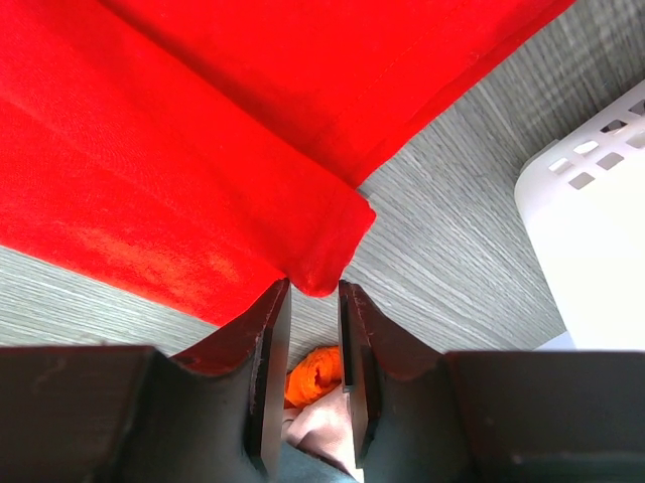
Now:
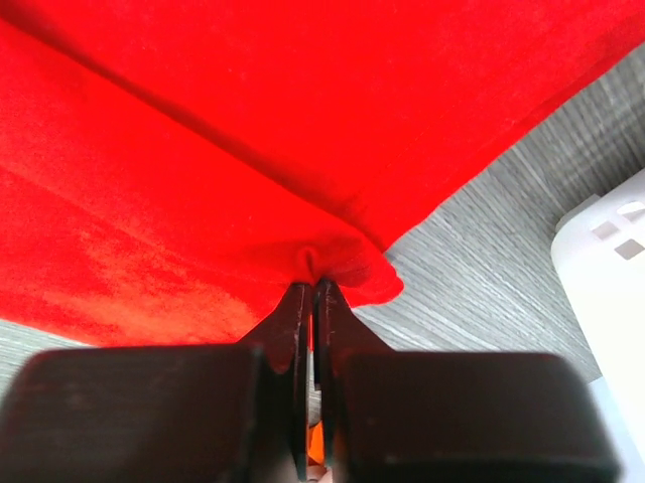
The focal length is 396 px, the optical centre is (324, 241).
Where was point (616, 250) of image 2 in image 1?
[570, 183]
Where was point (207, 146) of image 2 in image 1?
[185, 67]
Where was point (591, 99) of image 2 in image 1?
[551, 39]
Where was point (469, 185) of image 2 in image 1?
[437, 123]
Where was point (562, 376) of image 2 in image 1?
on the gripper
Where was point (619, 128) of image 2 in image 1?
[578, 71]
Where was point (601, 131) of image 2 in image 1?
[561, 73]
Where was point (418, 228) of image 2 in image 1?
[389, 165]
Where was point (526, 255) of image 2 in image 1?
[493, 199]
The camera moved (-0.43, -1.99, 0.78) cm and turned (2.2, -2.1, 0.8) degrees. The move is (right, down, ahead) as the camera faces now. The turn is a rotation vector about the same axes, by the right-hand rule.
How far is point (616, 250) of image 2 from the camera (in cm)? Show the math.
In image 1: (570, 183)
Lens distortion: small
Corrected for the turn = (570, 183) rotated by (-2.2, 2.1, -0.8) degrees = (589, 194)
Shift in y = 194 - 250 = -56 px
Pixels from centre = 194 - 241 = -47 px
Depth = (focal length * move down - pixels from centre * move ahead) / shift = (396 * (-1.99) - (-47) * 0.78) / (-56) = (-788.04 - (-36.66)) / (-56) = -751.38 / (-56) = 13.4 cm
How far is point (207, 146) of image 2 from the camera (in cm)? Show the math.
In image 1: (185, 67)
Lens distortion: small
Corrected for the turn = (185, 67) rotated by (-2.2, 2.1, -0.8) degrees = (201, 89)
Shift in y = 89 - 146 = -57 px
Pixels from centre = 89 - 241 = -152 px
Depth = (focal length * move down - pixels from centre * move ahead) / shift = (396 * (-1.99) - (-152) * 0.78) / (-57) = (-788.04 - (-118.56)) / (-57) = -669.48 / (-57) = 11.7 cm
